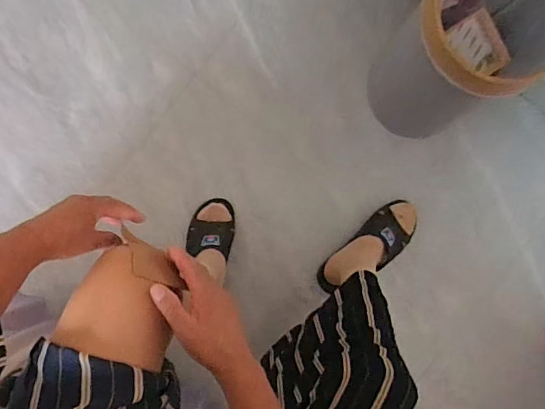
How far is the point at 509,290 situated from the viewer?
1010 mm

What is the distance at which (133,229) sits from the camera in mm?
909

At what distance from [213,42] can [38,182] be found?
477 mm

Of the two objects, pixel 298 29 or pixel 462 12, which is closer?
pixel 462 12

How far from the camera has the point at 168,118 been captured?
97.9cm

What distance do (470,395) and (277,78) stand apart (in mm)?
827

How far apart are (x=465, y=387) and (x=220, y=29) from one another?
96.9 centimetres

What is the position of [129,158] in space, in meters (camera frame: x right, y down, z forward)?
(-0.310, -0.096, 0.956)

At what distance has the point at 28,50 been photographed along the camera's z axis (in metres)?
0.950

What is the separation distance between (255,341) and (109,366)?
1.851ft

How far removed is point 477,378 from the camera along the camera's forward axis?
1.037 meters

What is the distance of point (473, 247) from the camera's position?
3.327 feet

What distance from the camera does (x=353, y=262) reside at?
2.975 feet

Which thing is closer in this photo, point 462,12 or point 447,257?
point 462,12

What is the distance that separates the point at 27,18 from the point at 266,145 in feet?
1.890

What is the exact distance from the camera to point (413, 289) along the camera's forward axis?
102.4 cm

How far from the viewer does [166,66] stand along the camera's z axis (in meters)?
0.989

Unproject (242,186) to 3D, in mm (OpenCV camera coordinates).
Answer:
(-70, -35, 983)

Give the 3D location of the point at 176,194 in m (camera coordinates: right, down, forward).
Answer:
(-0.211, -0.019, 0.968)

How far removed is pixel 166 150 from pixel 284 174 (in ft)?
0.854

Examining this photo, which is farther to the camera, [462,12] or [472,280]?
[472,280]
